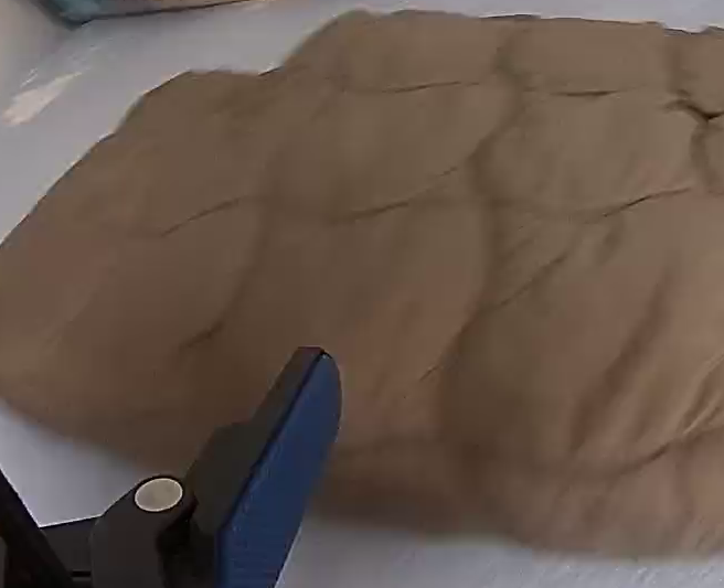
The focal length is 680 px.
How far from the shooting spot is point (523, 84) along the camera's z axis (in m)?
0.32

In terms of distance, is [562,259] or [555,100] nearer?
[562,259]

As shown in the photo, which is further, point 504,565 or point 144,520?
point 504,565

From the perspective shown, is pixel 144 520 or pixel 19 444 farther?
pixel 19 444

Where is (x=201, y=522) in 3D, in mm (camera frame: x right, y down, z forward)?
(-21, 28, 80)

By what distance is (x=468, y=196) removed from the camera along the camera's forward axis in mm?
262

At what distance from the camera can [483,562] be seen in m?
0.25

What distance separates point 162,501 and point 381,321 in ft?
0.51

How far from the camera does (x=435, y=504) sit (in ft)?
0.72

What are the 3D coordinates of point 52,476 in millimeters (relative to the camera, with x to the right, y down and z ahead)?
(-178, 106, 347)

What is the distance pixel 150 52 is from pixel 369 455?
2.494 feet

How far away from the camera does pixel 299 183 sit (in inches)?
11.46

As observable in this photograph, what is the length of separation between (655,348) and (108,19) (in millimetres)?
1097

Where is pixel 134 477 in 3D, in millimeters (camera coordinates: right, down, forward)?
(-121, 96, 330)

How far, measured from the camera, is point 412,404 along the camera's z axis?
222 millimetres

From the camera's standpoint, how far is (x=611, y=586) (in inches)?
9.01

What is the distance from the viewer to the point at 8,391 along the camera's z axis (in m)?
0.32

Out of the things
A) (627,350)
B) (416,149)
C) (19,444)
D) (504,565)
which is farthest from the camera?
(19,444)

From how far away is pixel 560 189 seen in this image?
0.25m

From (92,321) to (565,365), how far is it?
0.21 metres

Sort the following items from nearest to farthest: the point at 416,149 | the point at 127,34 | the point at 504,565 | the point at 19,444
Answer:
the point at 504,565 → the point at 416,149 → the point at 19,444 → the point at 127,34

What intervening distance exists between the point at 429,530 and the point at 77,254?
231mm

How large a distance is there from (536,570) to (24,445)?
297 millimetres
